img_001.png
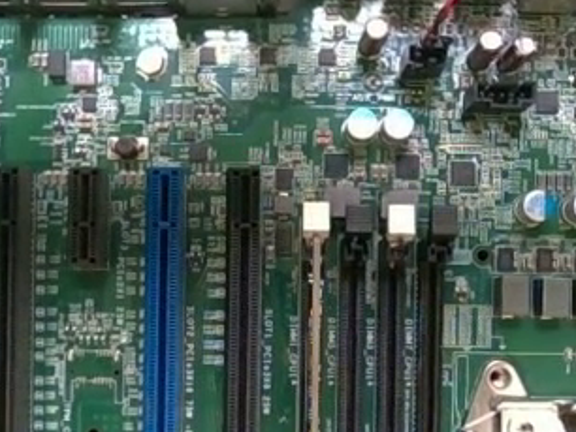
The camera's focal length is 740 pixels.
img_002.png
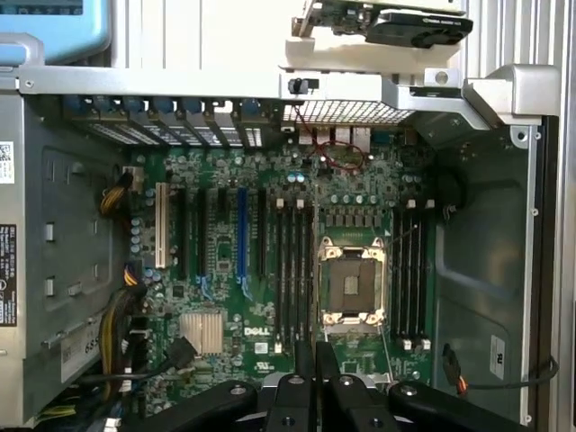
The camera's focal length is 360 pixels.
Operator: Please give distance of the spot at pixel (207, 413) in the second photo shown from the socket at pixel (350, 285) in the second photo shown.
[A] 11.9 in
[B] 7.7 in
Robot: [A]
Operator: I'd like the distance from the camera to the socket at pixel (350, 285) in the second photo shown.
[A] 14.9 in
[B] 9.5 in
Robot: [A]
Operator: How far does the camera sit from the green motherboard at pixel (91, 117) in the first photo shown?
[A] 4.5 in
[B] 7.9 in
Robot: [B]
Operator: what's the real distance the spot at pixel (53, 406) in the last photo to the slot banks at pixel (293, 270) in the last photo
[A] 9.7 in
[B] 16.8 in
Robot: [A]
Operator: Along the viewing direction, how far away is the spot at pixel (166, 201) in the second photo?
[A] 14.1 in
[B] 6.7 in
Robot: [A]
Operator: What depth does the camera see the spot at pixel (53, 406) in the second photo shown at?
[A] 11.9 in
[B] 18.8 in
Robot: [A]
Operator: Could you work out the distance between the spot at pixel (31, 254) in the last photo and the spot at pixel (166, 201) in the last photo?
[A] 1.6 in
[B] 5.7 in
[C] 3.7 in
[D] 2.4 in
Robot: [B]
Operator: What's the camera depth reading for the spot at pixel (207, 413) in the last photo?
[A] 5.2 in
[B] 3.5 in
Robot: [B]
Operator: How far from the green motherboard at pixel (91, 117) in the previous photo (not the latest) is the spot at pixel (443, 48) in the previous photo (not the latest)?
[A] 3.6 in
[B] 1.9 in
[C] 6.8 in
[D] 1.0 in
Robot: [A]
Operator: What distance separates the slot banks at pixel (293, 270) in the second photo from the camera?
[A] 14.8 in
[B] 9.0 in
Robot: [A]
